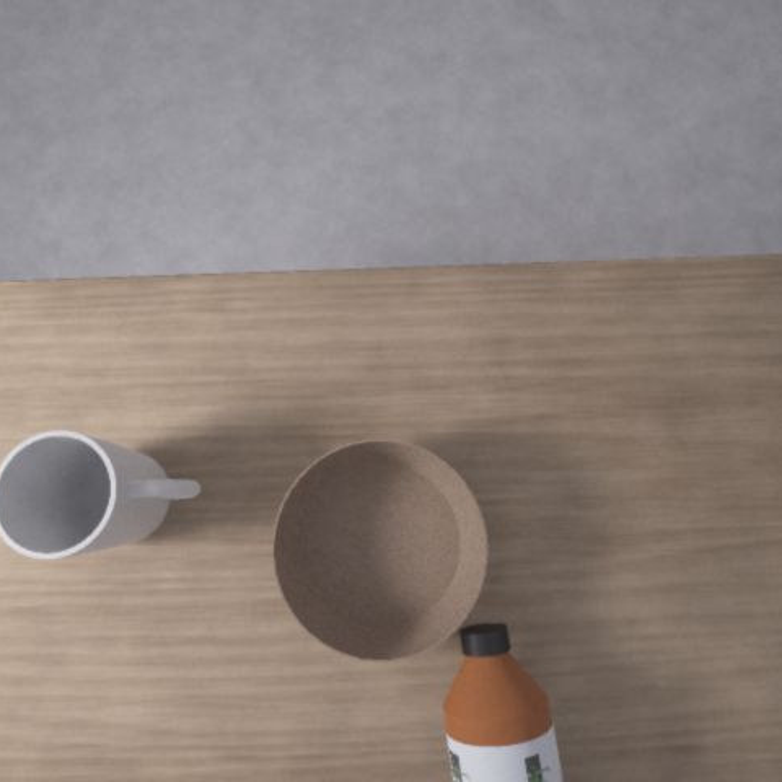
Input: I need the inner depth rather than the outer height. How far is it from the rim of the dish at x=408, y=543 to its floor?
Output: 4.7 cm
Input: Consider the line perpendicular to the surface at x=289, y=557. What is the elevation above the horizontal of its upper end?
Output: 14 degrees
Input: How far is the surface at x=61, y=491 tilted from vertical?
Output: 3 degrees
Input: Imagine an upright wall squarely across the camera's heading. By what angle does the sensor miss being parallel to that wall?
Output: 79 degrees
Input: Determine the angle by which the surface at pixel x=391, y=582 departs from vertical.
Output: 90 degrees
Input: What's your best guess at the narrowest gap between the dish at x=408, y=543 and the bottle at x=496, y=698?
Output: 0.7 cm
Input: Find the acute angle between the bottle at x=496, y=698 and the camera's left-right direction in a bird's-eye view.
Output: 82 degrees
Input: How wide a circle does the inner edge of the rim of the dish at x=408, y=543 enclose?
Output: 12.9 cm
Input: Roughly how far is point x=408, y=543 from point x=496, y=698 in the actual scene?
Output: 10.9 cm
